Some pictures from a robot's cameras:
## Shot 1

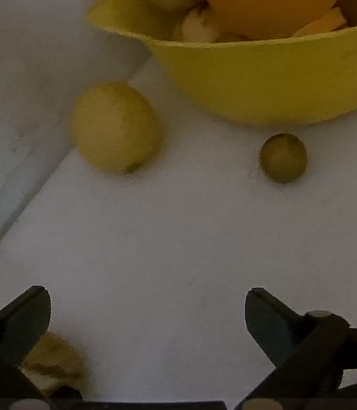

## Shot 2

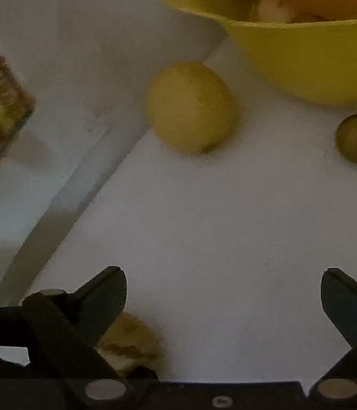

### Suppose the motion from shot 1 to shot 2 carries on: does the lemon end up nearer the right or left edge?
Right

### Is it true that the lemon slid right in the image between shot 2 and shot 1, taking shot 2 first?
No

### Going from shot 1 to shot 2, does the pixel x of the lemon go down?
No

